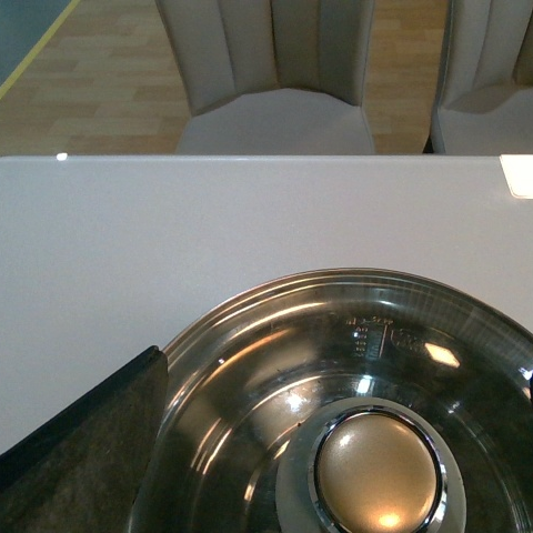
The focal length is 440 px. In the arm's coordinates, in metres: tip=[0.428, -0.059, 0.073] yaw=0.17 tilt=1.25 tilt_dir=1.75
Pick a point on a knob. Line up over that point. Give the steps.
Knob: at (380, 472)
Where the gripper would land: (333, 457)
Error right in the picture ≈ 0.015 m
Error up in the picture ≈ -0.006 m
Picture right, in the arm's axes = (cos(yaw), sin(yaw)) = (cos(0.17), sin(0.17)) = (0.986, 0.169)
Picture up, in the arm's axes = (-sin(yaw), cos(yaw)) = (-0.169, 0.986)
Move = error right * picture right + error up * picture up = 0.015 * (0.986, 0.169) + (-0.006) * (-0.169, 0.986) = (0.016, -0.003) m
Target = tip + move = (0.428, -0.059) + (0.016, -0.003) = (0.444, -0.062) m
Length of the move = sqrt(0.016^2 + (-0.003)^2) = 0.016 m
Lined up before moving (within 0.02 m)? 0.016 < 0.02, so yes
